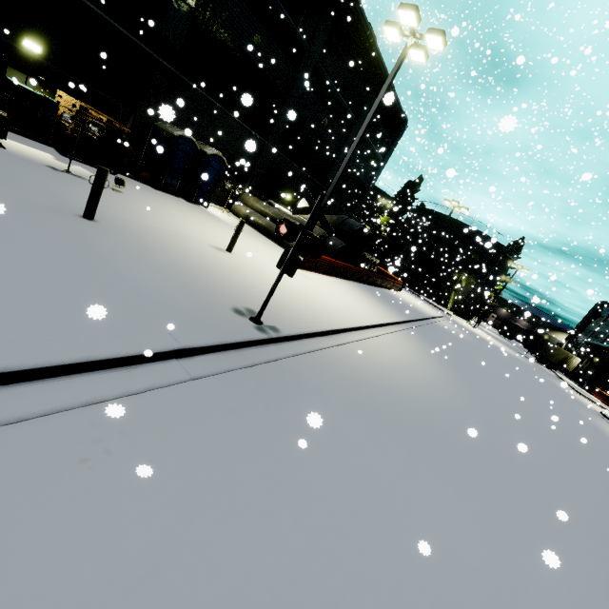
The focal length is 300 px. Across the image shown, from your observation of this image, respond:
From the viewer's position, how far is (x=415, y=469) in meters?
4.98

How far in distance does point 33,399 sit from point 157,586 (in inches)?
75.8

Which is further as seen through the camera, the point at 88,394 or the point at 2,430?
the point at 88,394

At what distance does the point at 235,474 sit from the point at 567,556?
5.85 metres

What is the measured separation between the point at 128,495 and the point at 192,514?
0.56m

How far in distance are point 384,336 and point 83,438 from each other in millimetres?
10750

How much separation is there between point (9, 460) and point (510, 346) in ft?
196

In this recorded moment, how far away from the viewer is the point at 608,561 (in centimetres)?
550

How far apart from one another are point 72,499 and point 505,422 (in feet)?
38.1

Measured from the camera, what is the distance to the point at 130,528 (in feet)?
7.68

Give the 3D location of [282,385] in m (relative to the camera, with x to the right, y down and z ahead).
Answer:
(-0.38, 1.39, 5.19)

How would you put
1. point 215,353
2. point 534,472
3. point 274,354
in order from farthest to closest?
point 534,472 > point 274,354 > point 215,353

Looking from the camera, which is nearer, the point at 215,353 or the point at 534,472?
the point at 215,353

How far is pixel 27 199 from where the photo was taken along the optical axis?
236 inches

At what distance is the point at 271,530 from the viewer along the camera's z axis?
288 cm

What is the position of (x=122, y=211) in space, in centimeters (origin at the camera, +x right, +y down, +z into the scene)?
(-532, -271, 888)

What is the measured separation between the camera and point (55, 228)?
18.0 ft

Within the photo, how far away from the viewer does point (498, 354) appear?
28.6 metres

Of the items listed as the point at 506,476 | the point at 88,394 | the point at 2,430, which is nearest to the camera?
the point at 2,430

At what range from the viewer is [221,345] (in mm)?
4926

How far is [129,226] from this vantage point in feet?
24.9

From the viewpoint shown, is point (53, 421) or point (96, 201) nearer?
point (53, 421)

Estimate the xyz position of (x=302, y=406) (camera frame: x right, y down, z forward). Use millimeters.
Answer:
(-39, 1661, 4945)
